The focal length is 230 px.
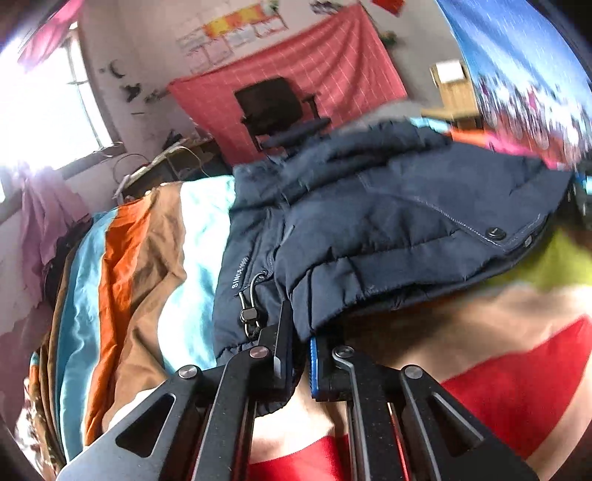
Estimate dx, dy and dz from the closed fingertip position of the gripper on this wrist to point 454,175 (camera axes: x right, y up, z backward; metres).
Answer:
(0.181, 0.120, -0.074)

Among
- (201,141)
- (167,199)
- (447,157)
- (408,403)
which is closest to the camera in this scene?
(408,403)

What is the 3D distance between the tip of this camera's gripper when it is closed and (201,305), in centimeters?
16.3

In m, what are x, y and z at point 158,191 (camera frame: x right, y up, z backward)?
(-0.483, 0.205, -0.677)

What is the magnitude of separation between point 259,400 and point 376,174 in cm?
29.3

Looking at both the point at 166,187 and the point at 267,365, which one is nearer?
the point at 267,365

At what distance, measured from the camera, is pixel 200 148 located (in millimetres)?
1320

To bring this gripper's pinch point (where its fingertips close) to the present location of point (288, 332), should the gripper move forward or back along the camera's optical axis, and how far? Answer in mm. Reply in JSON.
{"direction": "back", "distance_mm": 35}

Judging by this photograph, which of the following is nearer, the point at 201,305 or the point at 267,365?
the point at 267,365

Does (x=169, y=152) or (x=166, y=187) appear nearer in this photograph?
(x=166, y=187)

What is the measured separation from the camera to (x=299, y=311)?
0.106m

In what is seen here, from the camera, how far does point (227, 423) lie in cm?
4.6

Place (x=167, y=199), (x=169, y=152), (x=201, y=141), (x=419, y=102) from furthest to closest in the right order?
(x=419, y=102), (x=201, y=141), (x=169, y=152), (x=167, y=199)

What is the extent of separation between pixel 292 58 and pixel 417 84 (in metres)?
1.218

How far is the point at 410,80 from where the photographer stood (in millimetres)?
1509

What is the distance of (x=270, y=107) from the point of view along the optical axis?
4.880ft

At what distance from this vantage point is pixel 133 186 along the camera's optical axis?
0.843 m

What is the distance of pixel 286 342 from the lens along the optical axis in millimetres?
89

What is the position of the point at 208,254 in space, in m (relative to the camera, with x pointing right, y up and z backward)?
(-0.156, -0.007, -0.385)

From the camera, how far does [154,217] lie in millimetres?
568

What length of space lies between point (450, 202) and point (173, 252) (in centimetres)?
50.3

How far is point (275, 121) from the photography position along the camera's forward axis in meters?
1.554

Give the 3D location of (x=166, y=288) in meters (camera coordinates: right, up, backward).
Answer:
(-0.222, -0.066, -0.340)

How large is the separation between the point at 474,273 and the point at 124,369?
0.353 meters

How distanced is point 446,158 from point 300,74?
182.7cm

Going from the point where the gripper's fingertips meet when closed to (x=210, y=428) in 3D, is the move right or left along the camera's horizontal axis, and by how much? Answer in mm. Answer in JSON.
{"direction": "left", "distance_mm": 22}

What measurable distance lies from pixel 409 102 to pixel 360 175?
211.8 cm
